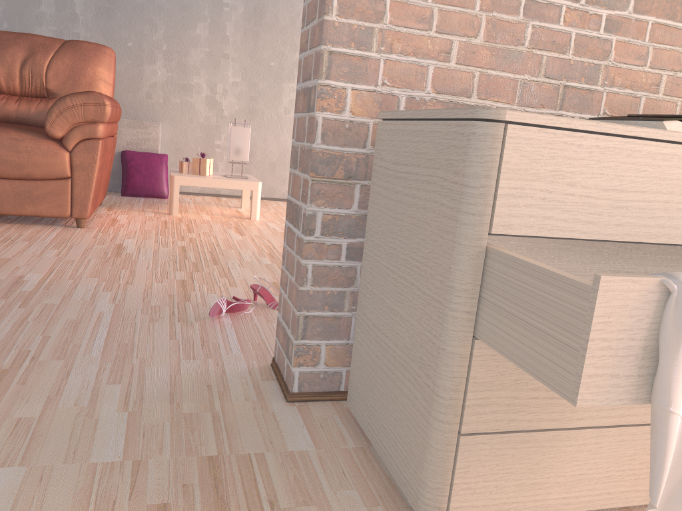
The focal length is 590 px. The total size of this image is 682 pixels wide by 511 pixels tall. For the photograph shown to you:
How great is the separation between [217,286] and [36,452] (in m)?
1.14

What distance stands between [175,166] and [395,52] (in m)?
3.70

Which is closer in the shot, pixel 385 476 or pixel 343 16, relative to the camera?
pixel 385 476

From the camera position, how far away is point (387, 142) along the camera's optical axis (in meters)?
1.06

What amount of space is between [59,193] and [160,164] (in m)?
1.54

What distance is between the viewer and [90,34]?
13.8 ft

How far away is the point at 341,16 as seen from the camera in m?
1.11

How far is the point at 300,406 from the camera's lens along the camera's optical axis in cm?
123

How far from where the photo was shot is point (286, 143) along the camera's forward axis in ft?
15.7

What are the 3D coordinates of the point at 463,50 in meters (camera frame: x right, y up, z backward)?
(0.25, 0.41, -1.19)

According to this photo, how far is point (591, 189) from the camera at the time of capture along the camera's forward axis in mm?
806

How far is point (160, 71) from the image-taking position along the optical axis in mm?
4399

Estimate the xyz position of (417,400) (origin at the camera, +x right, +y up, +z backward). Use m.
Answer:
(0.12, -0.22, -0.89)

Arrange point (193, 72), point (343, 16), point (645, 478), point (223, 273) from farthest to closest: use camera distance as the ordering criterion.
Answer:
point (193, 72) > point (223, 273) > point (343, 16) > point (645, 478)

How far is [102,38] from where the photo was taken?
4248 mm

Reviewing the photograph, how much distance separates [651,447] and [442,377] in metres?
0.27

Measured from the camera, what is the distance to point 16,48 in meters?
3.26

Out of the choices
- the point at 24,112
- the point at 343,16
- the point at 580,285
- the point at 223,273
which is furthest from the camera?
the point at 24,112

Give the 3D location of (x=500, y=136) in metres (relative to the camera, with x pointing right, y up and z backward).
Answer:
(0.20, 0.15, -0.75)

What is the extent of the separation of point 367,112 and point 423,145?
29cm

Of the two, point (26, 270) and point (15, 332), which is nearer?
point (15, 332)

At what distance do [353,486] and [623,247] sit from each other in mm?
611

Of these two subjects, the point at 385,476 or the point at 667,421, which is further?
the point at 385,476
